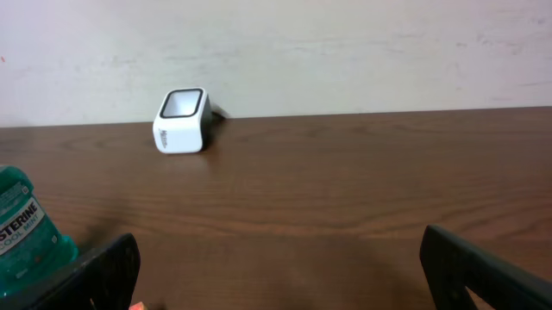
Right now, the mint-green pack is 285 mm from the gripper tips.
